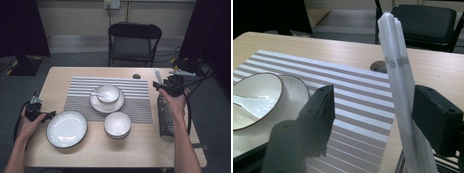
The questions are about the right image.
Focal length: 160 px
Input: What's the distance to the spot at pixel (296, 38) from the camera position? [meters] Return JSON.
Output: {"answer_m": 0.519}
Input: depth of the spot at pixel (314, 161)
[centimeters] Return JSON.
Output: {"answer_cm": 25.4}
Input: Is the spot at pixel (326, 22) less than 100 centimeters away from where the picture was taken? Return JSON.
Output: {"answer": false}
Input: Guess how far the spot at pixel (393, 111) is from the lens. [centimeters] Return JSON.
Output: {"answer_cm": 28.3}
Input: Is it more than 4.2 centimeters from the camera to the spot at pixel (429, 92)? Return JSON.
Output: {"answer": true}
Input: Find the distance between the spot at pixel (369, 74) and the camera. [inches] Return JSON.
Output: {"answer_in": 14.0}
